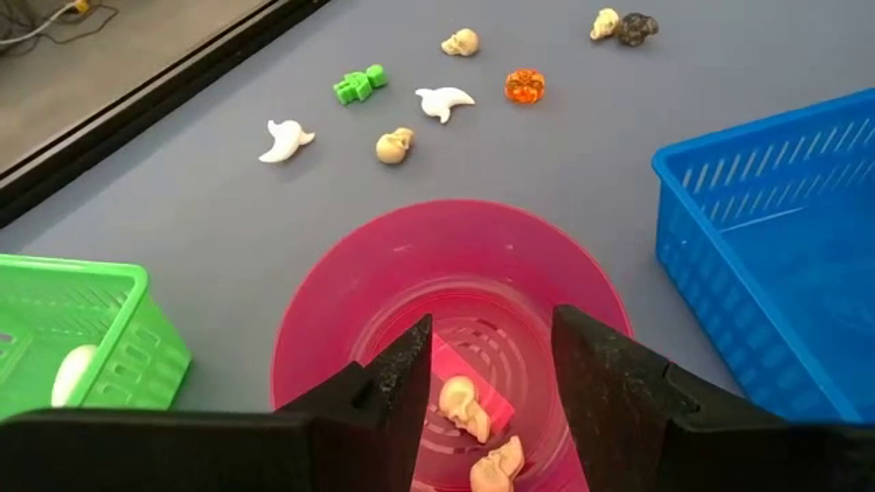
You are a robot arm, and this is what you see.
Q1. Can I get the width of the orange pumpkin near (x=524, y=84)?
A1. 2.3 cm

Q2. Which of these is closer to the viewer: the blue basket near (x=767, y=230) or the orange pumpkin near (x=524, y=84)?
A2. the blue basket

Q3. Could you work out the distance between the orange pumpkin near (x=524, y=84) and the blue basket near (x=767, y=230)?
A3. 15.0 cm

